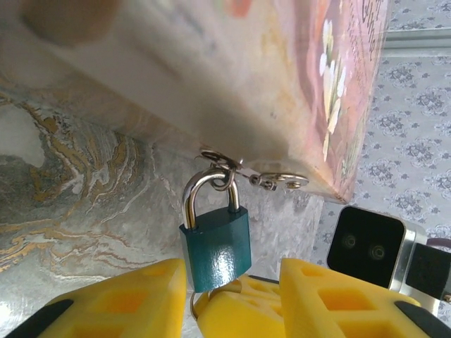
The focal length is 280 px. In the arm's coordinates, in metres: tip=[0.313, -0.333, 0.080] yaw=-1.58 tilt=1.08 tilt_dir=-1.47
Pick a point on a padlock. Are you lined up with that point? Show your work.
Padlock: at (217, 246)
Spot straight below the gripper: (106, 225)
Offset right in the image ≈ -0.001 m
Offset up in the image ≈ 0.010 m (as if seen from straight overhead; perspective puts the point's pixel below the landing spot)
Image right, in the arm's axes = (cos(yaw), sin(yaw)) = (cos(-1.58), sin(-1.58)) = (-0.009, -1.000)
Image up, in the arm's axes = (-sin(yaw), cos(yaw)) = (1.000, -0.009)
Move = offset right × image right + offset up × image up = -0.001 × (-0.009, -1.000) + 0.010 × (1.000, -0.009) = (0.010, 0.001) m
Target = tip + move = (0.313, -0.333) + (0.010, 0.001) = (0.323, -0.332) m
Distance to move = √(0.010² + 0.001²) = 0.010 m
Lined up (within 0.02 m)? 0.010 < 0.02, so yes
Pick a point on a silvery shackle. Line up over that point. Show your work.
Silvery shackle: at (192, 196)
Spot straight below the gripper: (106, 225)
Offset right in the image ≈ -0.004 m
Offset up in the image ≈ 0.028 m
Image right, in the arm's axes = (cos(yaw), sin(yaw)) = (cos(-1.58), sin(-1.58)) = (-0.009, -1.000)
Image up, in the arm's axes = (-sin(yaw), cos(yaw)) = (1.000, -0.009)
Move = offset right × image right + offset up × image up = -0.004 × (-0.009, -1.000) + 0.028 × (1.000, -0.009) = (0.028, 0.004) m
Target = tip + move = (0.313, -0.333) + (0.028, 0.004) = (0.341, -0.329) m
Distance to move = √(0.028² + 0.004²) = 0.028 m
Lined up before the move (within 0.02 m)? 0.028 ≥ 0.02, so no
